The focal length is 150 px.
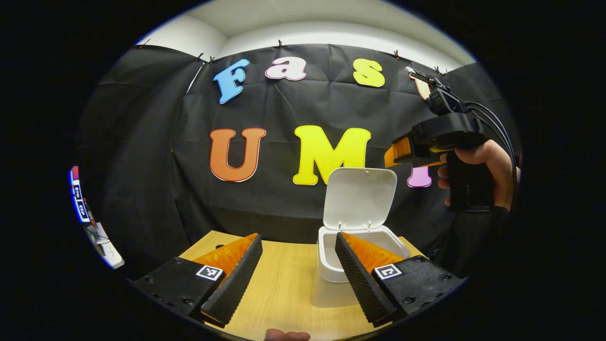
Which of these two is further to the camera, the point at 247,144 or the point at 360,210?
the point at 247,144

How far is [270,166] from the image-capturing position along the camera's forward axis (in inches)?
23.96

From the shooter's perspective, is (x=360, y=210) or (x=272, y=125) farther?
(x=272, y=125)

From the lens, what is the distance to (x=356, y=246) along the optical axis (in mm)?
114

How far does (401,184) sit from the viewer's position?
57.9cm

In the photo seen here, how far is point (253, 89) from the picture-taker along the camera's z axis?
0.623 m

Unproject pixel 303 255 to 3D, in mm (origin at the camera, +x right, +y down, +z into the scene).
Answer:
(4, 368, 515)

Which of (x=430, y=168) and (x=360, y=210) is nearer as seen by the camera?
(x=360, y=210)

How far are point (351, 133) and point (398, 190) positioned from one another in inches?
14.08

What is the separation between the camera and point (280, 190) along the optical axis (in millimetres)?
607

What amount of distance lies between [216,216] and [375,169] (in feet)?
2.302

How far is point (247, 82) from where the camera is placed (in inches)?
24.54

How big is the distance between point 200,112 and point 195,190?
44.4 centimetres

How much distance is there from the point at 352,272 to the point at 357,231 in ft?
0.941

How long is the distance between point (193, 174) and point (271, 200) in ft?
1.322

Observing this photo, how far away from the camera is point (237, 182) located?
60.7 centimetres

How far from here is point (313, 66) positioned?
0.625 metres

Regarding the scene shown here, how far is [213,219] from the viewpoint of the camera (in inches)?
24.71

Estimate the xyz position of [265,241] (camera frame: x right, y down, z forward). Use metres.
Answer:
(-0.161, 0.346, 0.595)

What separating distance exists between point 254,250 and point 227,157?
59.5cm

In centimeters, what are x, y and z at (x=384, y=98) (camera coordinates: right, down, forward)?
(42.5, -43.5, 61.2)
